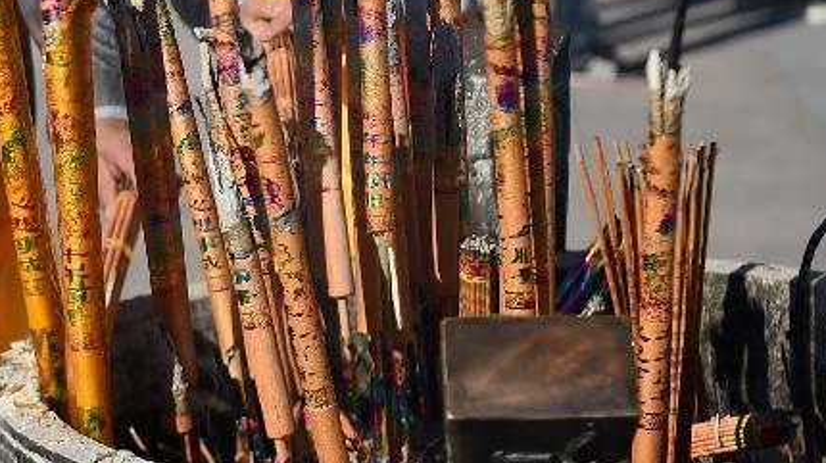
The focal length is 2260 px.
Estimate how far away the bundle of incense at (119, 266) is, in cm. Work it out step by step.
Opposite edges: (137, 193), (106, 319)
Actual span: about 12.7 cm
Span in the image = sqrt((137 - 106)^2 + (319 - 193)^2) = 130 px
Depth = focal length * actual span / span in the image = 2260 * 12.7 / 130 = 220.8 cm
